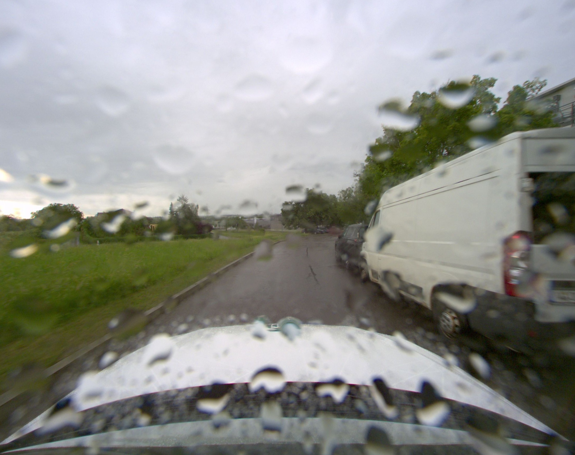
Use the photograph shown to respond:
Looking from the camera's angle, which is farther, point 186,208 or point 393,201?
point 186,208

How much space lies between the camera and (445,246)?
3401mm

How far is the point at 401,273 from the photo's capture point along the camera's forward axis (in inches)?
181

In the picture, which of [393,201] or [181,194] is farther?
[181,194]

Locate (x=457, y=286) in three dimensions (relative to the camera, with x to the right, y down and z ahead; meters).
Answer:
(2.02, 0.70, 3.15)

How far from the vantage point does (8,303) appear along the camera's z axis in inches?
154

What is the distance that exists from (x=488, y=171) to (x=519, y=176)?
0.94 feet

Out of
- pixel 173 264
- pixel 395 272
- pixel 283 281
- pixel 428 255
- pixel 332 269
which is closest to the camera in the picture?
pixel 428 255

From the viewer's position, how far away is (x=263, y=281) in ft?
24.4

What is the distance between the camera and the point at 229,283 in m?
7.18

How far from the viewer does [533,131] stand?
2640mm

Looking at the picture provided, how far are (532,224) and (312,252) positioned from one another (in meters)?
13.5

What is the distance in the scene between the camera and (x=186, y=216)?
76167 mm

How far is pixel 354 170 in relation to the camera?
1713 cm

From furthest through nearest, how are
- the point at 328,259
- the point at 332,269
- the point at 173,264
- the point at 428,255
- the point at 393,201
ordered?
the point at 328,259 > the point at 332,269 > the point at 173,264 > the point at 393,201 > the point at 428,255

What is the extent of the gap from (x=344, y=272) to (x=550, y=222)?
6752 millimetres

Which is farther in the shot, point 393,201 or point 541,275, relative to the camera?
point 393,201

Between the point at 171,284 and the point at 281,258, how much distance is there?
6962 mm

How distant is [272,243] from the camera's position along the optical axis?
77.3 ft

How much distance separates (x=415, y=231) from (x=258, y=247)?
15.1 metres

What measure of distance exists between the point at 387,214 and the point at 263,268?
584cm

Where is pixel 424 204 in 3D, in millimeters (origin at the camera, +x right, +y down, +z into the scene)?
(2068, -344, 3977)

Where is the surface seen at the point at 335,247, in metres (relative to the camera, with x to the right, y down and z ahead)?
(2.34, 0.99, 12.78)
